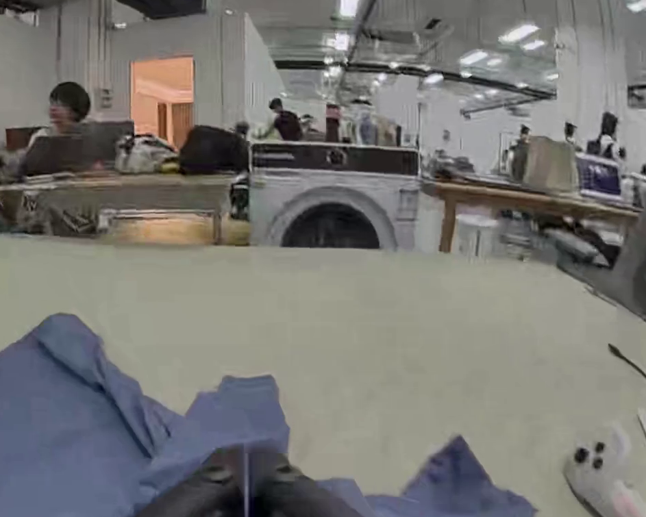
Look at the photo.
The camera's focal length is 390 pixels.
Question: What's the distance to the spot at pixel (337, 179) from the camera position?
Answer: 130.0 centimeters

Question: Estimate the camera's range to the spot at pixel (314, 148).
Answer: 128.1 centimeters

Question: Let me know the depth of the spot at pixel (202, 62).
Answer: 551.1 centimeters

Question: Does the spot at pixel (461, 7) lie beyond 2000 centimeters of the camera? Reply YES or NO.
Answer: NO

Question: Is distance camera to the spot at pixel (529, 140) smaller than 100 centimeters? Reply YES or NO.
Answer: NO

